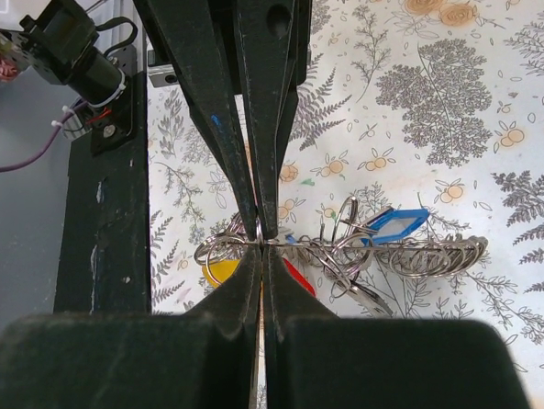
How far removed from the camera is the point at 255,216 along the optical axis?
0.143 metres

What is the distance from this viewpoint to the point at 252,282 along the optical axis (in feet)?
0.330

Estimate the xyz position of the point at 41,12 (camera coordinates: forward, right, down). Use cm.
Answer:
(37.4, -24.3, -20.3)

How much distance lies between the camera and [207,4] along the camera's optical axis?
115 mm

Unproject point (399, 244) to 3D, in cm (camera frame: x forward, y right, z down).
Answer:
(25.3, 8.9, 2.8)

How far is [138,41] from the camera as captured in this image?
550 millimetres

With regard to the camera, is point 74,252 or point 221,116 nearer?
point 221,116

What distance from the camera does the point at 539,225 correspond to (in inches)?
9.09

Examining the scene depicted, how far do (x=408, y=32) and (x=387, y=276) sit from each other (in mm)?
238

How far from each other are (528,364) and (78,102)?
2.010 ft

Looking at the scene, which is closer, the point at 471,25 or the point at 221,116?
the point at 221,116

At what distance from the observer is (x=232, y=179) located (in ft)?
0.447

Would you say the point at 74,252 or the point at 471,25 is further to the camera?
the point at 74,252

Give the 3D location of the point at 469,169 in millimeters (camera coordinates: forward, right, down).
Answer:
(264, 144, -25)

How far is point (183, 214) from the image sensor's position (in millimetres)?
358

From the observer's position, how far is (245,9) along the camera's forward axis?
0.376ft

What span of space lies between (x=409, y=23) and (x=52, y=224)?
18.16 inches

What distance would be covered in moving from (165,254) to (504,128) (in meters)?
0.303

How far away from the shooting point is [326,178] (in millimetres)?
310

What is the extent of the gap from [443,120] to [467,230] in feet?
0.310

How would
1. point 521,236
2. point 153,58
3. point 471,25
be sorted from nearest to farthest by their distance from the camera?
point 153,58 < point 521,236 < point 471,25

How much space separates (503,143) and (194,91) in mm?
240

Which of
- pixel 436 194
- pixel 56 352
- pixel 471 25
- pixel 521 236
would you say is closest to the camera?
pixel 56 352
